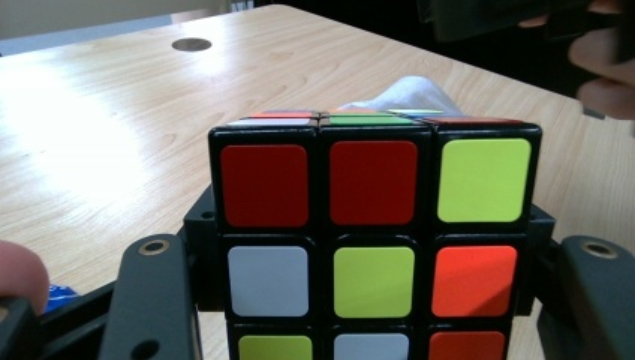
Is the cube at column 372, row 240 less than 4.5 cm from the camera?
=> No.
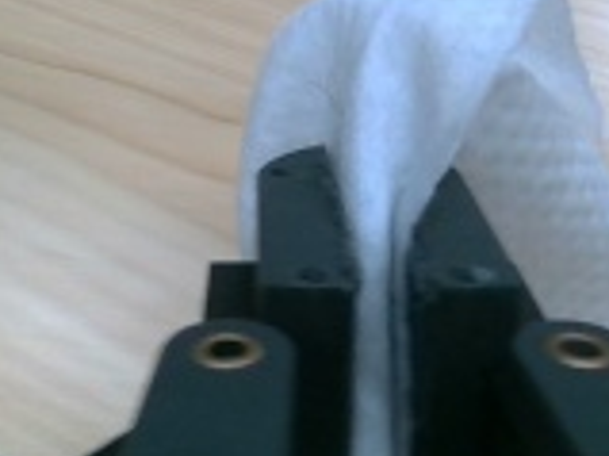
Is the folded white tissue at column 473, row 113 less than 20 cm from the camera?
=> Yes.
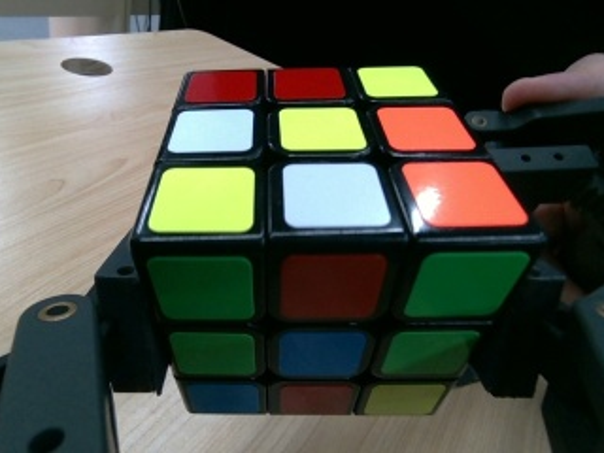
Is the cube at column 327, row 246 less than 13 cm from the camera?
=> Yes.
